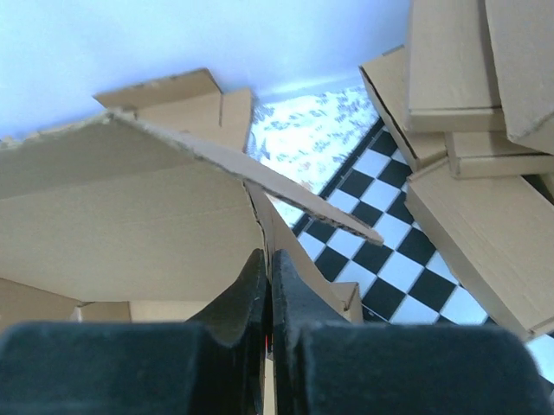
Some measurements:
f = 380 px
Question: Which object lies further away from the lens, the spot at pixel (389, 265) or the spot at pixel (278, 112)?
Answer: spot at pixel (278, 112)

Question: What's the depth to the spot at pixel (463, 276), in cm?
Answer: 36.9

Question: Which sits in front relative to the camera, the spot at pixel (488, 219) or the spot at pixel (200, 195)?
Answer: spot at pixel (200, 195)

Question: am i right that the spot at pixel (125, 208) is further from camera than the spot at pixel (79, 21)
Answer: No.

Question: Now find how far the spot at pixel (463, 276) is from the spot at pixel (488, 219). Answer in cm.
Answer: 6.1

